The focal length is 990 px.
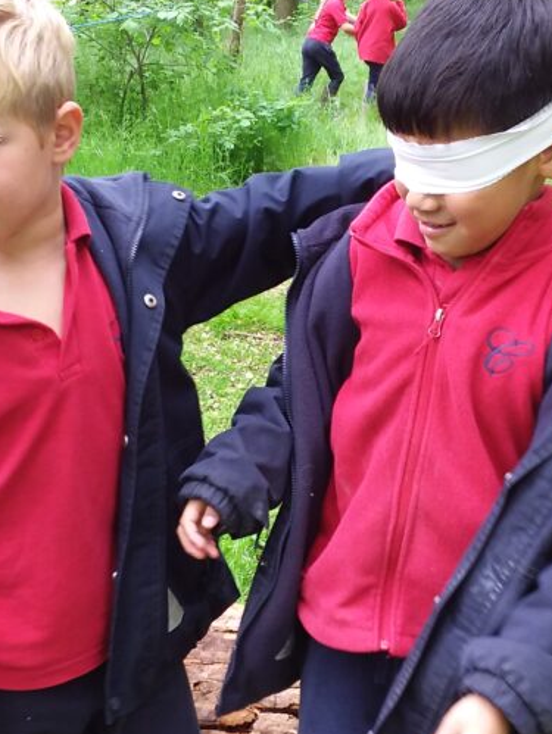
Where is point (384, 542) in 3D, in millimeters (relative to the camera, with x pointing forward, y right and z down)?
(1530, 169, 273)

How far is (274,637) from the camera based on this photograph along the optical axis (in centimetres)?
166

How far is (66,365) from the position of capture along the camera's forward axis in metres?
1.52

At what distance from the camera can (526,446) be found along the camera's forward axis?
1472mm

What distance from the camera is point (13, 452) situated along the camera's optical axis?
58.6 inches

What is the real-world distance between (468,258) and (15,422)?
2.37 ft

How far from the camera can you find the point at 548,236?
1.46m

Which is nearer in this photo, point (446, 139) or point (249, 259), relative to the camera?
point (446, 139)

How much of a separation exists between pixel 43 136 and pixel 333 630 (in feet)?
2.91

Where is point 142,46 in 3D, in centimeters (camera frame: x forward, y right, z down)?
(817, -109, -260)

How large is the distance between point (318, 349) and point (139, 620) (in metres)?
0.54

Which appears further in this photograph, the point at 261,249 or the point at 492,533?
the point at 261,249

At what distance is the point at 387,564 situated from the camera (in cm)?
154

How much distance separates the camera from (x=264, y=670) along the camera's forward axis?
1702 millimetres

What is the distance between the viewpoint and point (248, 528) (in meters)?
1.54

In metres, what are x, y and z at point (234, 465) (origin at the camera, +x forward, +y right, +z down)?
(1.55, -0.06, 0.16)

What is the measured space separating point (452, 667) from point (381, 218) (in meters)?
0.69

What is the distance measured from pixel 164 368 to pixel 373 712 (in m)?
0.69

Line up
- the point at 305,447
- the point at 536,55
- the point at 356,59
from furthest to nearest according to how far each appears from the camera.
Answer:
the point at 356,59
the point at 305,447
the point at 536,55

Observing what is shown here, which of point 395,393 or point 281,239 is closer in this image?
point 395,393

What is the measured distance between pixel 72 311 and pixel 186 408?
311 mm

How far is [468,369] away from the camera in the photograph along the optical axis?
1.43m

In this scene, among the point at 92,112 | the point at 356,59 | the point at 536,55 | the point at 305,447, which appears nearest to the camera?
the point at 536,55
